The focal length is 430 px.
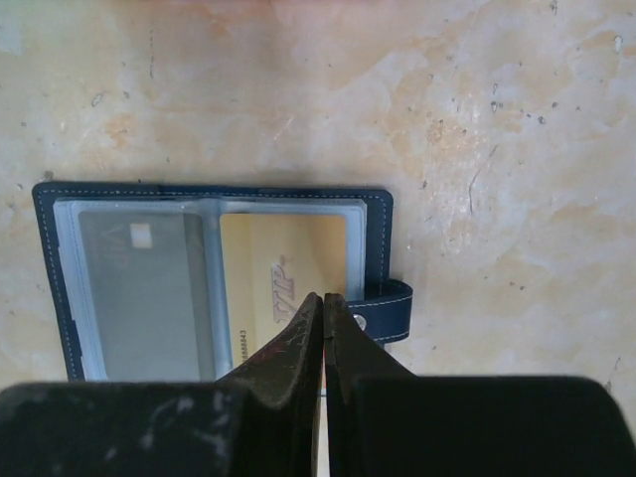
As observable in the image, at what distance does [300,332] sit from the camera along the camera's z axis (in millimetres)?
104

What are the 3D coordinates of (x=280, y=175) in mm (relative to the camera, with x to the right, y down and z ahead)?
(-16, -27, 188)

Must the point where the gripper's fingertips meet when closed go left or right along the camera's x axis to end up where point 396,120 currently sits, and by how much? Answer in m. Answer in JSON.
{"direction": "right", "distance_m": 0.030}

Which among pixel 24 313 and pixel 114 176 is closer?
pixel 114 176

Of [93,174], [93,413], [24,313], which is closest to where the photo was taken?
[93,413]

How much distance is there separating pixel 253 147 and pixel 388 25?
2.88 inches

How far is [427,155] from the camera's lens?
0.182 m

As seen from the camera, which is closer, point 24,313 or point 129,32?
point 129,32

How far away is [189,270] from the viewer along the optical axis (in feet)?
0.632

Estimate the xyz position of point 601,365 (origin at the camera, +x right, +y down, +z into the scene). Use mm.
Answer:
(142, 64, 207)

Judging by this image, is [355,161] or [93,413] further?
[355,161]

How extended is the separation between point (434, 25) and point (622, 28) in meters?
0.074

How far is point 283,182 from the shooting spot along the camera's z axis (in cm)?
18.9

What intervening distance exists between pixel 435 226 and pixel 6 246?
0.200 metres

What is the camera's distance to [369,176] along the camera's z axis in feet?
0.611

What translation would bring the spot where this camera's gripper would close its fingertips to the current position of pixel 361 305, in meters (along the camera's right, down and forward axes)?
(0.015, 0.006, 0.029)

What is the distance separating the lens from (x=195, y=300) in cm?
19.7

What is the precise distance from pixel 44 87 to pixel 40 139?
22 mm

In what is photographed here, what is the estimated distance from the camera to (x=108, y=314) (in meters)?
0.202

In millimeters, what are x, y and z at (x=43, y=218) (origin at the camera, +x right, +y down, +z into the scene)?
(-122, -9, 196)

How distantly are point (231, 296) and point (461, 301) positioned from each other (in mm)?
108

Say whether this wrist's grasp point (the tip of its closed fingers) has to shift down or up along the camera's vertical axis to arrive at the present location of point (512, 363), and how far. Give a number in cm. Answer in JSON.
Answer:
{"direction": "down", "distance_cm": 4.1}

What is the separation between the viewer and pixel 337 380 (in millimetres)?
75

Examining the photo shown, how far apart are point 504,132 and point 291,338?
0.435 feet

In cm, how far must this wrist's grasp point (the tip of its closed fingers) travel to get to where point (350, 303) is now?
3.3

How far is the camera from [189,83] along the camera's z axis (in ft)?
0.589

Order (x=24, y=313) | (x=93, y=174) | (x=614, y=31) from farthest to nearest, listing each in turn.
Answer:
(x=24, y=313) → (x=93, y=174) → (x=614, y=31)
